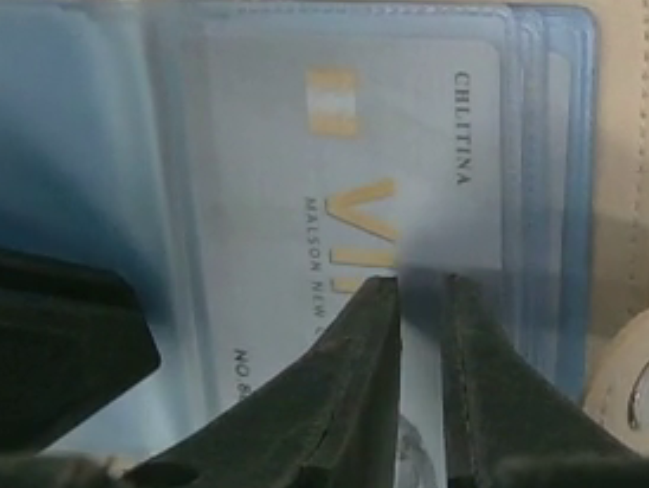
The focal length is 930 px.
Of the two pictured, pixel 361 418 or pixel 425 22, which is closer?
pixel 361 418

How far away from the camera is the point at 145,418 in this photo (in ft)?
0.620

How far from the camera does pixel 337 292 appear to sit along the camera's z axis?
16.2cm

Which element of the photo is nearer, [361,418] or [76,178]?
[361,418]

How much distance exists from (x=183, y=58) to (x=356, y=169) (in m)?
0.036

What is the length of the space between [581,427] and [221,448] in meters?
0.032

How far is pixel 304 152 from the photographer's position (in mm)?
156

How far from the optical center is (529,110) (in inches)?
5.50

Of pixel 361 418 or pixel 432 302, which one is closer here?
pixel 361 418

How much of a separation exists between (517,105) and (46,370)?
89 mm

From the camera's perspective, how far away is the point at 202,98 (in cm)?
16.1

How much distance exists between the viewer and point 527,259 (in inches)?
5.83

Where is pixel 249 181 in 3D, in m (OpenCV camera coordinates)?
(-0.012, -0.011, 0.161)

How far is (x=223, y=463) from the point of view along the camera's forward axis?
0.262 feet

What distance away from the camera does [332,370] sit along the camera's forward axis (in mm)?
104

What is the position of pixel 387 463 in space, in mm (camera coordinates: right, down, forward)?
(8, 28, 121)

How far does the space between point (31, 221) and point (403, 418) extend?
7.6cm

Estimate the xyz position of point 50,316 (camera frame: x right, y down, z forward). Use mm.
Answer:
(-44, 11, 160)

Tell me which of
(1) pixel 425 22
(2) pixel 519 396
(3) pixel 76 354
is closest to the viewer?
(2) pixel 519 396

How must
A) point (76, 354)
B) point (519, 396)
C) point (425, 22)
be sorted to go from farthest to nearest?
point (76, 354)
point (425, 22)
point (519, 396)

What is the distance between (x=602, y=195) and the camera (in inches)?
5.63

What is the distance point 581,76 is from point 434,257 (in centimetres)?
3.8
